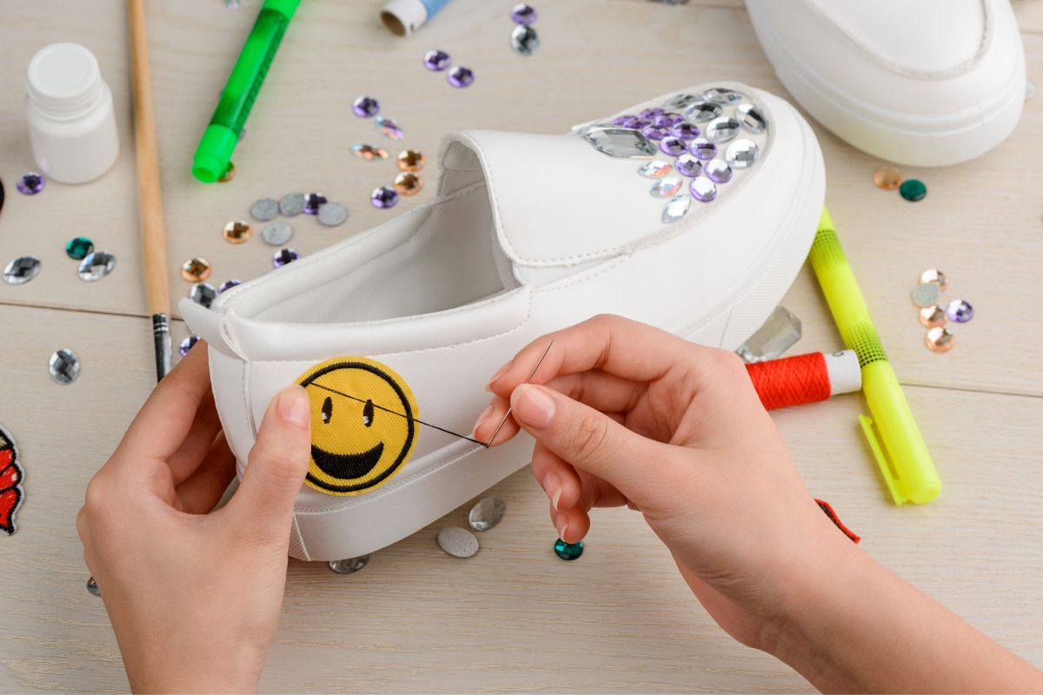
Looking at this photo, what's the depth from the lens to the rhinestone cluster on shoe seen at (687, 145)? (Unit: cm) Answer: 61.7
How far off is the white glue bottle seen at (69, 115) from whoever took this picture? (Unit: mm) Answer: 647
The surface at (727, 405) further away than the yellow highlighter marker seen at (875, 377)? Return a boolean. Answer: false
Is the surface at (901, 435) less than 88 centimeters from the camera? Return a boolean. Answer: true
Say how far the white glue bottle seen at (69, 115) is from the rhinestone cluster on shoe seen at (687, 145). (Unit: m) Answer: 0.249
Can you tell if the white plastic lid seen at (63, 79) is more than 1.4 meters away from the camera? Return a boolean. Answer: false
